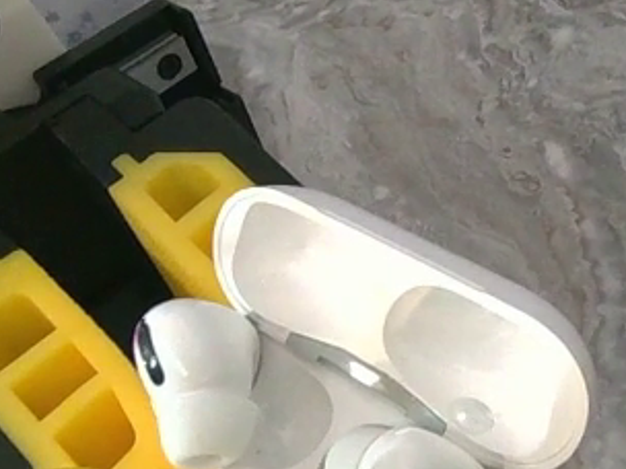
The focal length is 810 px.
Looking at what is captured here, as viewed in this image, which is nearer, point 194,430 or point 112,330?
point 194,430

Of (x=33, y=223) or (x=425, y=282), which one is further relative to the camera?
(x=33, y=223)

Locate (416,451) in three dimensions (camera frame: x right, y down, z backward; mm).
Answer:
(13, 26, -98)

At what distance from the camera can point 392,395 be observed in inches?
4.38

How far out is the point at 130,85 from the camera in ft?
0.533

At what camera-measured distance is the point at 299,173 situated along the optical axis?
556 mm

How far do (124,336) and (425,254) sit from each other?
0.268 ft

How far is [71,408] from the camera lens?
12.9cm

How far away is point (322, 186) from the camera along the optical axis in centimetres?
54.2

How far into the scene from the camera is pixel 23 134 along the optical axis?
156mm

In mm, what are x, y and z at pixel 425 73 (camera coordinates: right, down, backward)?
(81, -116, -569)

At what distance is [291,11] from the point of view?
66.8 cm

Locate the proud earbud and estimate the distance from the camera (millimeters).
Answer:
[194,383], 113 millimeters

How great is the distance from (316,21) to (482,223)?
259mm

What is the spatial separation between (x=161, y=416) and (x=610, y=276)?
1.180 feet

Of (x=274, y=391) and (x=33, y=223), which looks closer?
(x=274, y=391)

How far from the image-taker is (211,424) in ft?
0.365

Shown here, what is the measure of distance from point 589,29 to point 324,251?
1.584ft

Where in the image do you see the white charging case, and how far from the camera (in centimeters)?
[384,301], 10.9 centimeters
